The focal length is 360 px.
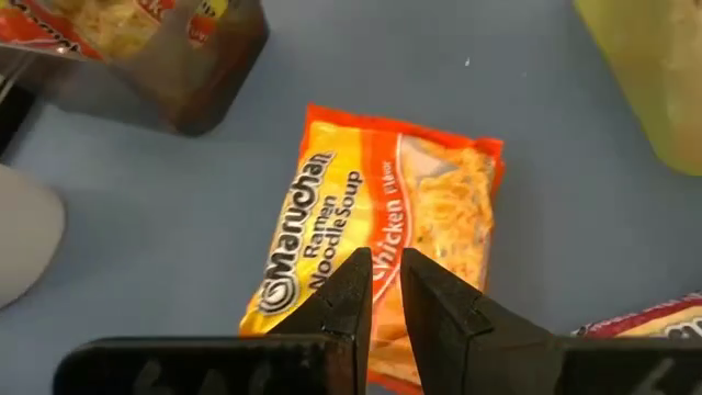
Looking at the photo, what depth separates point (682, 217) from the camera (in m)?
0.182

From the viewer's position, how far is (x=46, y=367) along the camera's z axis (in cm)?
21.0

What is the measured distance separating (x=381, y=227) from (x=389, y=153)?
0.044 metres

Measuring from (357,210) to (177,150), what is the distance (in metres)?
0.158

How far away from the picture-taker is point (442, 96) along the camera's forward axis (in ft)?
0.783

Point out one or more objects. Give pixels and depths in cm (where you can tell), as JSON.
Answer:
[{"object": "dark clear bin", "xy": [188, 66]}, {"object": "orange Maruchan packet", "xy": [384, 209], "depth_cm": 18.1}]

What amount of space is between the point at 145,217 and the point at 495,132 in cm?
23.8

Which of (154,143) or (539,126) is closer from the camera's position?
(539,126)

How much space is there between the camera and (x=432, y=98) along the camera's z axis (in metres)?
0.239

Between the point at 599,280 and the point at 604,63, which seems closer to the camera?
the point at 599,280

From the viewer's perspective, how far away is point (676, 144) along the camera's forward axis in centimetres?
17.9

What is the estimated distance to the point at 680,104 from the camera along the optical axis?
17.0 cm

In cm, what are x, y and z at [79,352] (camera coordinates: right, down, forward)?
(-2.8, 1.5, 3.5)

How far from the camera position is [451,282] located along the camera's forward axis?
8.0cm

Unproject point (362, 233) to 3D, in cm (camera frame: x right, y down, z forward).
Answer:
(0.4, 1.6, 17.7)

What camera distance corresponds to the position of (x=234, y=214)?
0.754 feet

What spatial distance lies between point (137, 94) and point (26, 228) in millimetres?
111

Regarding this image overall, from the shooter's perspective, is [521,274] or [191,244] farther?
[191,244]
